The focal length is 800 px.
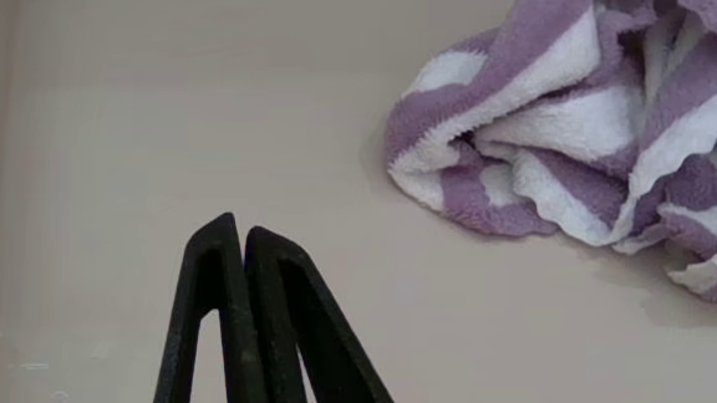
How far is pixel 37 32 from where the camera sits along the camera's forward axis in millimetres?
387

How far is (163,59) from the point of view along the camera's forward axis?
38.4 cm

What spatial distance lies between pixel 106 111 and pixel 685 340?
0.834 feet

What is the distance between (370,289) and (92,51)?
7.27 inches

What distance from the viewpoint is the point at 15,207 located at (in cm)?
31.6

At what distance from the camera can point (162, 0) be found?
0.41 m

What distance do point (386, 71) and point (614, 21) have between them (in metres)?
0.11

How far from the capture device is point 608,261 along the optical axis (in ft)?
1.11

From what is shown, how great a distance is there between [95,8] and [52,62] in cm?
4.5

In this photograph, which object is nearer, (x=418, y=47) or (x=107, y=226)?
(x=107, y=226)

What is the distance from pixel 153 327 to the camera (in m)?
0.29

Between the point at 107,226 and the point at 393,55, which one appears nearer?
the point at 107,226

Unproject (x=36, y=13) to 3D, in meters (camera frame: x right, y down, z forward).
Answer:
(-0.165, -0.098, 0.397)

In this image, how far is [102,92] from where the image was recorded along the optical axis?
0.36 meters

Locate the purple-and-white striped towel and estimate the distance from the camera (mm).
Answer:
(686, 83), 329 mm

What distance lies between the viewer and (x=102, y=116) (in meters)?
0.35

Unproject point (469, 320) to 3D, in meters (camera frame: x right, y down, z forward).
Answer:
(0.040, 0.045, 0.312)
